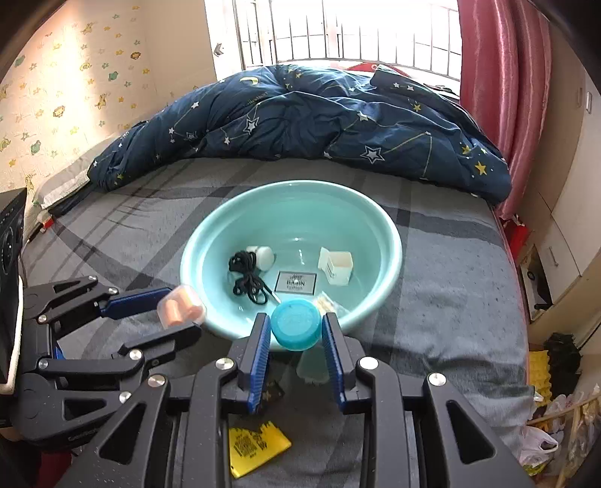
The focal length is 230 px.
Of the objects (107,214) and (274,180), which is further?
(107,214)

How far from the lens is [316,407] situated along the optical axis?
0.219 metres

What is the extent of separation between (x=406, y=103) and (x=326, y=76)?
0.852 feet

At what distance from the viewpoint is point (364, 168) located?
1.761 feet

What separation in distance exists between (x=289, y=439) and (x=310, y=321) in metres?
0.178

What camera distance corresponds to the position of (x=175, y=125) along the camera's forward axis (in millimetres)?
601

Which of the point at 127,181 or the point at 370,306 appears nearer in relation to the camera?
the point at 370,306

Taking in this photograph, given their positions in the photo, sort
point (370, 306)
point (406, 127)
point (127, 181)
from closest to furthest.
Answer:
point (370, 306)
point (406, 127)
point (127, 181)

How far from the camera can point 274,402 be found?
0.225 meters

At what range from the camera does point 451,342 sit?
238mm

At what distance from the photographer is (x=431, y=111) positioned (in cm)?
43.5

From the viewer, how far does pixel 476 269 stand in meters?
0.302

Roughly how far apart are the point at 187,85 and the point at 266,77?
41.09 inches

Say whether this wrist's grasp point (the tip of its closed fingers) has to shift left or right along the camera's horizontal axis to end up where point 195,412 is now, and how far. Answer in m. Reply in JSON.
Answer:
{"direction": "left", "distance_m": 0.031}

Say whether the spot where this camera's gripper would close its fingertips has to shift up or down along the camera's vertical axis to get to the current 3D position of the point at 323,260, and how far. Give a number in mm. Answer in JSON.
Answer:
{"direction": "up", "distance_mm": 37}

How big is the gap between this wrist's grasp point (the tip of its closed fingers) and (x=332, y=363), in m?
0.046

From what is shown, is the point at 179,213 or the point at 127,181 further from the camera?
the point at 127,181

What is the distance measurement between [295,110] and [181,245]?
44.9cm

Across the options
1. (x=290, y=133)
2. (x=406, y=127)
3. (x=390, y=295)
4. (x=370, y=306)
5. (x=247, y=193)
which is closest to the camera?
(x=370, y=306)

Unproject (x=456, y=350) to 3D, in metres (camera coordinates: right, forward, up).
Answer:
(0.205, 0.227, -0.115)

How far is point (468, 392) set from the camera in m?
0.181

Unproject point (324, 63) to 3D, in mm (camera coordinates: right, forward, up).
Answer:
(212, 1260, 1489)

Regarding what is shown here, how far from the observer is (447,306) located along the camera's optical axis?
27.6cm

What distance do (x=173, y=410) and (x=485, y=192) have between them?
25.81 inches

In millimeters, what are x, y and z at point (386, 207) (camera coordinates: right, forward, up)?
(184, 441, 109)

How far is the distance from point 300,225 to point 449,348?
29.6 centimetres

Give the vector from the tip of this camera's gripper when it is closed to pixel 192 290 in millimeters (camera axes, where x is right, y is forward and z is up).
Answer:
(-75, 22, 15)
